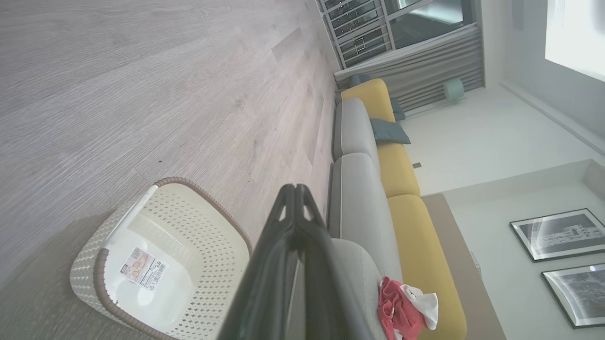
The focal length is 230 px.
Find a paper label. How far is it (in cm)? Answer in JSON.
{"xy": [143, 268], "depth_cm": 45.4}
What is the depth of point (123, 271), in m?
0.420
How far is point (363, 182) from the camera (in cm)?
166.8
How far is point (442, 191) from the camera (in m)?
2.383
